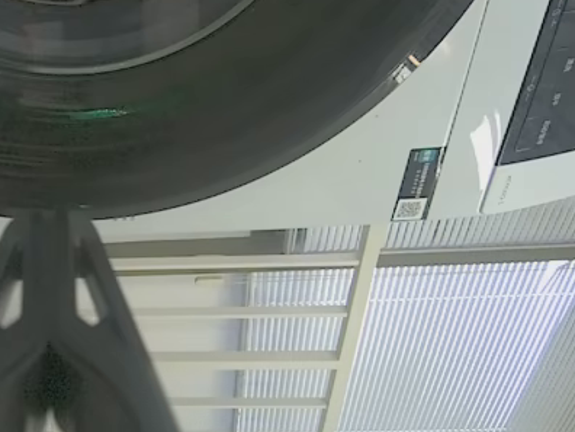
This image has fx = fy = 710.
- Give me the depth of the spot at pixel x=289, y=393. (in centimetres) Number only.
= 238.9
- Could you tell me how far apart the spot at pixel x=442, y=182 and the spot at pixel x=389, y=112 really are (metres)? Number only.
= 0.080
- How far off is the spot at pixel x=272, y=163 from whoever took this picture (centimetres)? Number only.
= 47.0
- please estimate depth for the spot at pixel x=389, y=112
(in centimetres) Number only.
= 52.6
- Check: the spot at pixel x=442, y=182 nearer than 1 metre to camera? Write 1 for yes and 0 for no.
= 1
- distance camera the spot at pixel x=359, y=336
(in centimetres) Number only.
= 220.4
